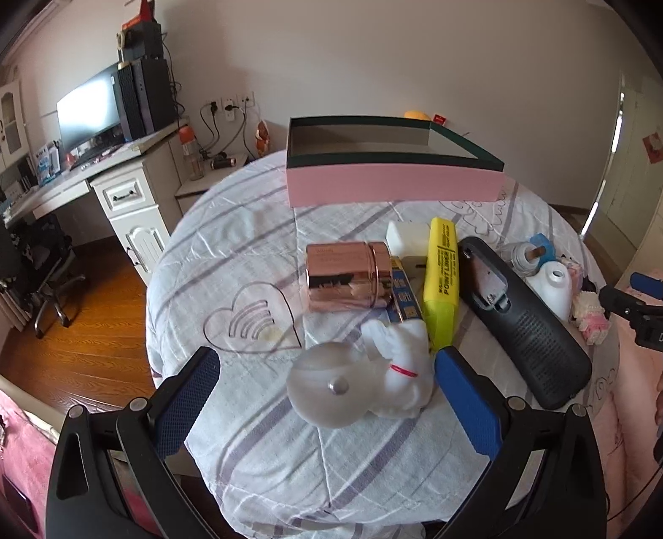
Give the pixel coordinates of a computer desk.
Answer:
(78,181)

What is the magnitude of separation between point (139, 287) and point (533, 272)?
157.1cm

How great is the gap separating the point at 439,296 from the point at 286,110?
1.333 meters

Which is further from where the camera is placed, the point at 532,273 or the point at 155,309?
the point at 155,309

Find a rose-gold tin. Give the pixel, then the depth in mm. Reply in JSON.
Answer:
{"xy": [347, 276], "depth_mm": 154}

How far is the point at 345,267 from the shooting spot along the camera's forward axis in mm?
154

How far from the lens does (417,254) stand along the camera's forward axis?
0.627 feet

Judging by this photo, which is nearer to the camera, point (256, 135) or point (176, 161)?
point (176, 161)

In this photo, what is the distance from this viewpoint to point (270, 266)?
209mm

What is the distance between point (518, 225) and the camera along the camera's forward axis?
0.857 feet

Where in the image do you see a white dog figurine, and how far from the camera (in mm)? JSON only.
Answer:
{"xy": [398, 367], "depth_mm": 105}

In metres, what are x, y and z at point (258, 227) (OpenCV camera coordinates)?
(-0.073, -0.043, 0.251)

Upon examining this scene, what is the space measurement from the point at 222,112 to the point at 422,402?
1.437 m

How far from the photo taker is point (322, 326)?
6.56 inches

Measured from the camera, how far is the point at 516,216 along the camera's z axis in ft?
0.907

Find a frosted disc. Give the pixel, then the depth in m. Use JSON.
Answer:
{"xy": [331, 388], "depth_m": 0.099}

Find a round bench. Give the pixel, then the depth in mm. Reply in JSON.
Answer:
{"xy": [246, 257], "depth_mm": 217}

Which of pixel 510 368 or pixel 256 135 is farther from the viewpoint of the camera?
pixel 256 135

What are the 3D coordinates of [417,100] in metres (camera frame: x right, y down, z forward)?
(0.484, -0.946, 1.172)

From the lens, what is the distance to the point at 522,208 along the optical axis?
29.2 cm

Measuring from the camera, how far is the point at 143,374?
79.9 cm

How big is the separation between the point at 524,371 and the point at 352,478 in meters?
0.126

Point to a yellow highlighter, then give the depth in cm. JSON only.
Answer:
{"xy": [440, 283], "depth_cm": 16.4}
